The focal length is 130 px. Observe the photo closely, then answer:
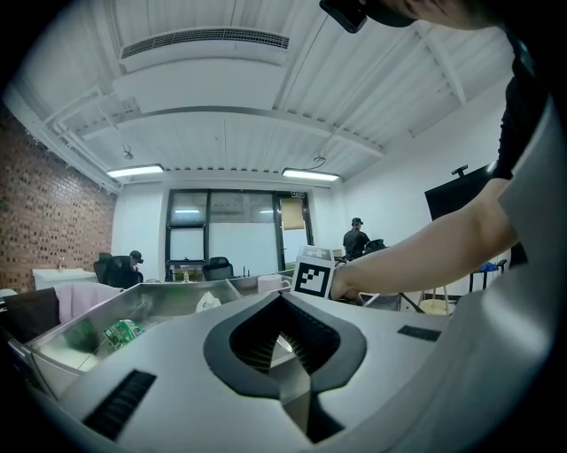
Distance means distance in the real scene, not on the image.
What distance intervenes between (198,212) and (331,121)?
10.655 ft

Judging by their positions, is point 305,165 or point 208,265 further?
point 305,165

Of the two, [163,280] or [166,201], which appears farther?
[166,201]

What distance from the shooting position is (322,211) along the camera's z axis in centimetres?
360.5

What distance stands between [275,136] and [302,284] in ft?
7.903

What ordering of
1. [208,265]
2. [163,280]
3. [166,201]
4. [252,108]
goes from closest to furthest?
[252,108], [208,265], [163,280], [166,201]

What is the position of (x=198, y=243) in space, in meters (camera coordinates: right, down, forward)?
(-1.856, 0.408, 2.655)

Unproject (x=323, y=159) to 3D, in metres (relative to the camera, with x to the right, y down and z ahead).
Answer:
(0.855, -1.385, 2.583)

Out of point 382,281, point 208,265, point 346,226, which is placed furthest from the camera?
point 346,226

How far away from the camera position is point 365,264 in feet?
0.646

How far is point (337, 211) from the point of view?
11.774 feet

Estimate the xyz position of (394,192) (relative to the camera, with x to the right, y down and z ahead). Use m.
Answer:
(2.256, -0.668, 2.207)

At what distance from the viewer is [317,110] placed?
1580 mm

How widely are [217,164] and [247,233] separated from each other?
1.676m

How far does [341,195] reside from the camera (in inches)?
140.09

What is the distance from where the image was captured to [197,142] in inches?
72.35

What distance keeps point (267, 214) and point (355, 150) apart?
247.8cm

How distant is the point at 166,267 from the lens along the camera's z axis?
230.3 centimetres

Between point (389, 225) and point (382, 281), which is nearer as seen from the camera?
point (382, 281)

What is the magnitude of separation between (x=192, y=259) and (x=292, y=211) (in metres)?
2.680

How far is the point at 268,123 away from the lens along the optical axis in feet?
5.199

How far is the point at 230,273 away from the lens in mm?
2029

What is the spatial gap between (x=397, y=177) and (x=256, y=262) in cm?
352.0
